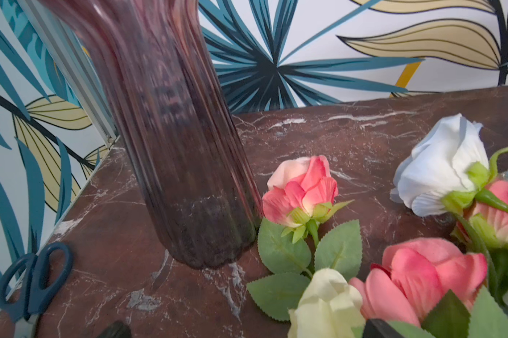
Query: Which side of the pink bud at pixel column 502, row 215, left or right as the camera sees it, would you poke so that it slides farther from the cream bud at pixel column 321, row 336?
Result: left
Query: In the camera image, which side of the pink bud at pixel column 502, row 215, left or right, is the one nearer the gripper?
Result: left
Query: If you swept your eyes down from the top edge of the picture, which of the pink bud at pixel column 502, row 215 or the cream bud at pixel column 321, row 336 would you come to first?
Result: the pink bud
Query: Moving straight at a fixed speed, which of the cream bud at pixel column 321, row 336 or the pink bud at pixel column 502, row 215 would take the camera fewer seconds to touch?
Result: the cream bud
